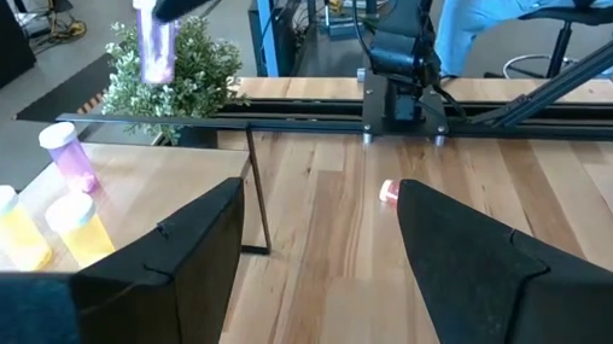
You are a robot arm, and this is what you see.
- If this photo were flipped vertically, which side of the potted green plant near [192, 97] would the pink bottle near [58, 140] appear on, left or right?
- Left
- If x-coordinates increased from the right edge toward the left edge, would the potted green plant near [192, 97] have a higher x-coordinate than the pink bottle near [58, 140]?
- No
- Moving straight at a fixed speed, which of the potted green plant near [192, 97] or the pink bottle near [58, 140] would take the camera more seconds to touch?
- The potted green plant
